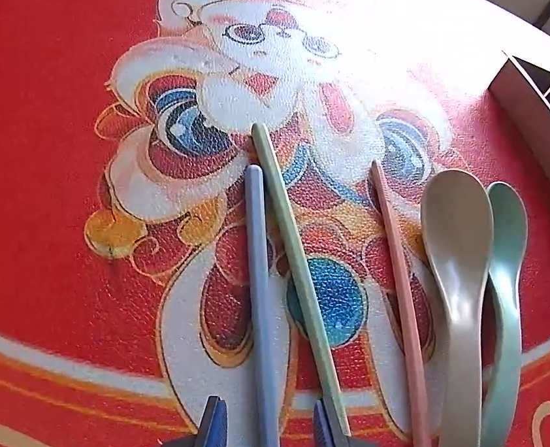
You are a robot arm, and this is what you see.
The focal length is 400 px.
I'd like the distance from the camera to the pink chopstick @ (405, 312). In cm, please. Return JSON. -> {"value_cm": 16.0}
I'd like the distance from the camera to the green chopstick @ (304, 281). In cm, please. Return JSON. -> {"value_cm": 15.4}
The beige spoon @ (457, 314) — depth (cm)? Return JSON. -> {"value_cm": 15.3}
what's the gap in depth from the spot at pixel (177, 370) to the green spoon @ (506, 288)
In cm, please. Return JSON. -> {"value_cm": 3.7}
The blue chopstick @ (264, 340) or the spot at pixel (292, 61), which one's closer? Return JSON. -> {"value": "blue chopstick @ (264, 340)"}
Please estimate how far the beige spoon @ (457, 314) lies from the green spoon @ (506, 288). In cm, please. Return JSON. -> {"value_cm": 3.8}
